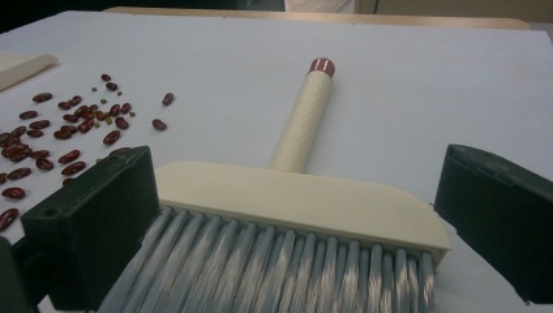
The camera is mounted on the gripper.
Estimate the camera's range to the spot at pixel (437, 60).
A) 6.3 inches
B) 10.7 inches
C) 18.4 inches
B
Estimate the camera's range to the spot at pixel (124, 63).
A) 6.9 inches
B) 3.5 inches
C) 13.8 inches
C
Estimate the camera's range to the spot at pixel (386, 39).
A) 6.0 inches
B) 8.7 inches
C) 12.6 inches
D) 18.3 inches
C
Estimate the camera's range to the spot at pixel (339, 88).
A) 4.9 inches
B) 9.9 inches
B
Estimate the camera's range to the spot at pixel (372, 39).
A) 12.7 inches
B) 7.2 inches
A
Estimate the camera's range to the spot at pixel (314, 42).
A) 7.1 inches
B) 13.2 inches
B
